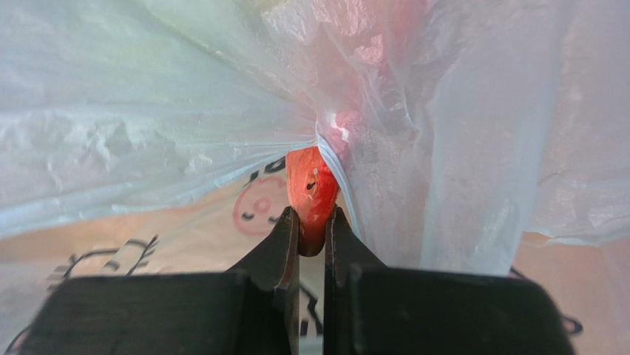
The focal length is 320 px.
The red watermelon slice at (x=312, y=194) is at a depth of 12.2 cm.
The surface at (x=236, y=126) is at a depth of 17.2 cm.
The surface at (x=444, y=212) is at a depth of 16.2 cm.
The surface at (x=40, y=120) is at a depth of 19.5 cm.
